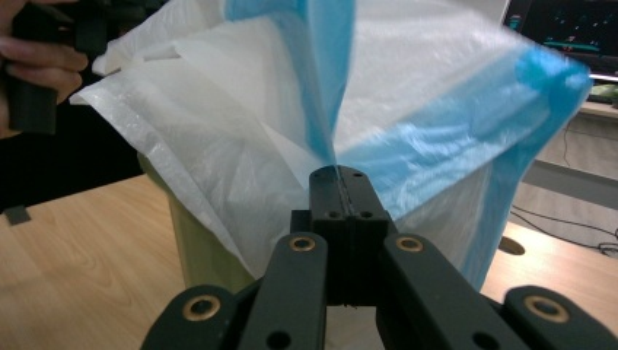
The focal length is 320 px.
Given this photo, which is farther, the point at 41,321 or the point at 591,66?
the point at 591,66

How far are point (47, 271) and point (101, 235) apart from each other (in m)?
0.070

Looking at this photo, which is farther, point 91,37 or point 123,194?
point 123,194

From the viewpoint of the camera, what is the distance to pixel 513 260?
442 millimetres

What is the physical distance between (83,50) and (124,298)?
0.774 ft

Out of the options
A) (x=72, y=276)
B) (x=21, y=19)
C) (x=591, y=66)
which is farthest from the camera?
(x=591, y=66)

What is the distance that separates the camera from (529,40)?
59.42 inches

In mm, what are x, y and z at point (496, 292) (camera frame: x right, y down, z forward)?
(226, 141, 377)

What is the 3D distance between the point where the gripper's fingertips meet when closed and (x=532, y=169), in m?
1.929

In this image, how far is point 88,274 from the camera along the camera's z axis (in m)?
0.337

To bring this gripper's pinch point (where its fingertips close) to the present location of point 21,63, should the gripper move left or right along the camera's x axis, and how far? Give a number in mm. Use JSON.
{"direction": "left", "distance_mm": 185}

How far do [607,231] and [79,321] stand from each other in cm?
246.0

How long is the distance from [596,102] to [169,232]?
1707 millimetres

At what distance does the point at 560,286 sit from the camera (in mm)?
400

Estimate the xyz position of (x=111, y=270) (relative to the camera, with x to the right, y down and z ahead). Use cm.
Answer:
(-21.7, 10.6, 34.7)

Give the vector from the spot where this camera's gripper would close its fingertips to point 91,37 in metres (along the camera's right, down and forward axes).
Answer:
(-0.148, -0.095, 0.090)

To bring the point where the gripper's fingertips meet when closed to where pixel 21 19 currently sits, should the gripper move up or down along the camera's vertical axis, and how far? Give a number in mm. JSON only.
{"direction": "up", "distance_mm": 100}

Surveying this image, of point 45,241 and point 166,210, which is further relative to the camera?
point 166,210

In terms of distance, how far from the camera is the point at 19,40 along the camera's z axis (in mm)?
188

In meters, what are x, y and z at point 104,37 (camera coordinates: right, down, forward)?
(-0.133, -0.090, 0.205)

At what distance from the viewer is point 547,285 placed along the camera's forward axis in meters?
0.400

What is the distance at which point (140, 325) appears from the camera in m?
0.289

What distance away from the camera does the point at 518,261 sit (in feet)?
1.437

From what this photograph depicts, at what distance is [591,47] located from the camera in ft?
4.646

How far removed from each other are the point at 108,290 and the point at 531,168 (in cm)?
191.7

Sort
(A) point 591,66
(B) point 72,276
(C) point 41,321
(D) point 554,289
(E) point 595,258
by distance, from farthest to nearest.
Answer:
(A) point 591,66
(E) point 595,258
(D) point 554,289
(B) point 72,276
(C) point 41,321

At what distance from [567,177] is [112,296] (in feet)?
6.422
